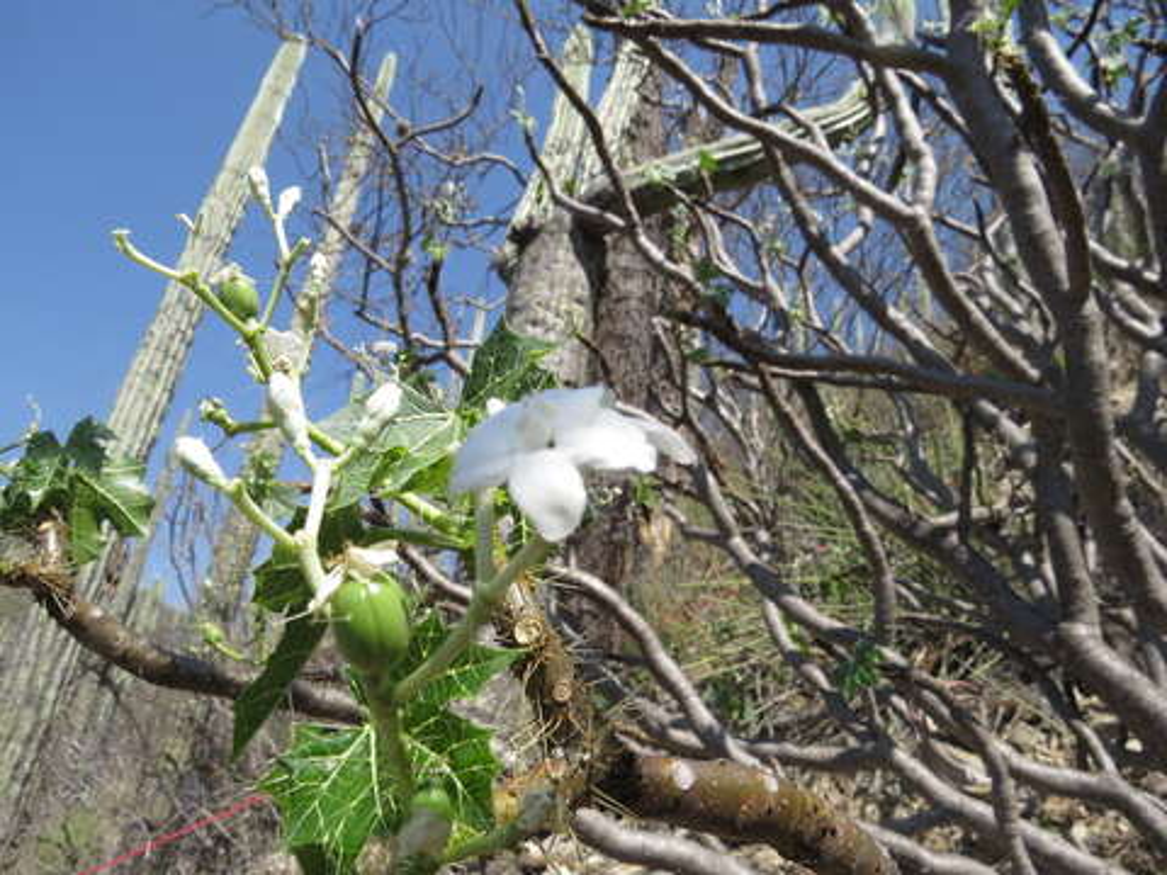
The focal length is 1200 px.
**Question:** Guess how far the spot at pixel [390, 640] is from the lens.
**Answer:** The depth is 19.8 centimetres.

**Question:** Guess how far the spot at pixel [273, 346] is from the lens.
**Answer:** The depth is 26.3 centimetres.

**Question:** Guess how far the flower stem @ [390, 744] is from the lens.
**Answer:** The depth is 21.7 centimetres.

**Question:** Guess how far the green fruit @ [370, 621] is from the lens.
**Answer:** The depth is 19.7 centimetres.

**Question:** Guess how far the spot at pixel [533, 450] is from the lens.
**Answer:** The depth is 21.2 centimetres.

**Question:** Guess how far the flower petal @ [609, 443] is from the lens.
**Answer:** The depth is 20.9 centimetres.

